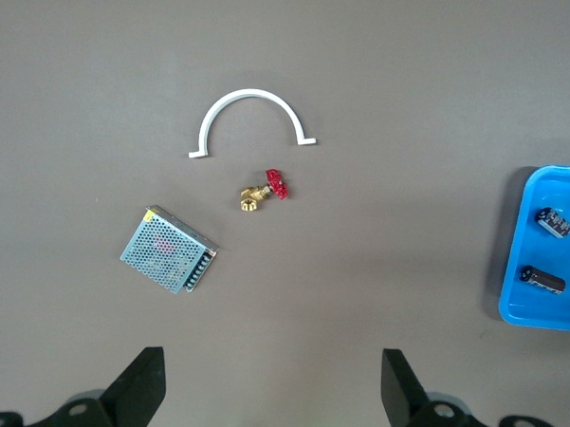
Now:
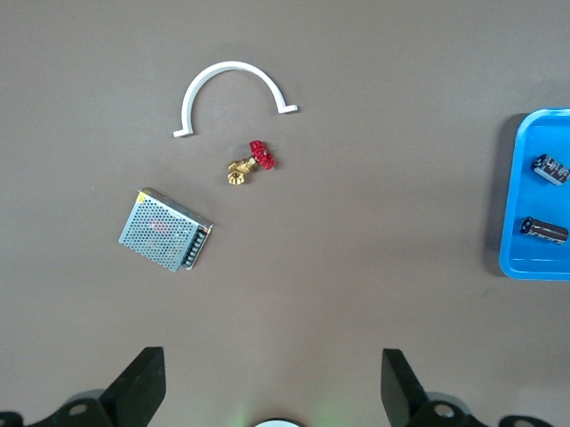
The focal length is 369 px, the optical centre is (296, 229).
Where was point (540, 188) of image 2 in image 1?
[542, 239]
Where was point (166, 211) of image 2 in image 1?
[173, 231]
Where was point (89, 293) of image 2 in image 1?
[81, 308]
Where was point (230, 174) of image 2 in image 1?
[244, 200]
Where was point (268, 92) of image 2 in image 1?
[289, 123]
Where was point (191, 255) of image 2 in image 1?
[193, 278]
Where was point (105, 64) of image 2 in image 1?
[125, 78]
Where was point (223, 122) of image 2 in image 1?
[240, 148]
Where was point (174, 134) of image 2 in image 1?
[190, 155]
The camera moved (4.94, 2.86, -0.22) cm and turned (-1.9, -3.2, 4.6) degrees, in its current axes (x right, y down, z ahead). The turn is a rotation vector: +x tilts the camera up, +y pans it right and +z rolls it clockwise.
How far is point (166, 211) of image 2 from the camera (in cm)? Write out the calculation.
Match in image 1: (173, 231)
Lens distortion: small
With the camera's turn undone = (173, 231) rotated by (1.9, 3.2, -4.6) degrees = (196, 228)
Parallax in x = 196 − 166 = 30 px
Pixels from centre = 196 − 296 = -100 px
Depth = (focal length × move right − pixels from centre × move ahead) / parallax = (369 × 4.94 − (-100) × (-0.22)) / 30 = (1822.86 − 22) / 30 = 1800.86 / 30 = 60.0 cm
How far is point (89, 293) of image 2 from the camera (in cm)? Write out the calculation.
Match in image 1: (81, 308)
Lens distortion: small
With the camera's turn undone = (81, 308) rotated by (1.9, 3.2, -4.6) degrees = (115, 309)
Parallax in x = 115 − 89 = 26 px
Pixels from centre = 115 − 296 = -181 px
Depth = (focal length × move right − pixels from centre × move ahead) / parallax = (369 × 4.94 − (-181) × (-0.22)) / 26 = (1822.86 − 39.82) / 26 = 1783.04 / 26 = 68.6 cm
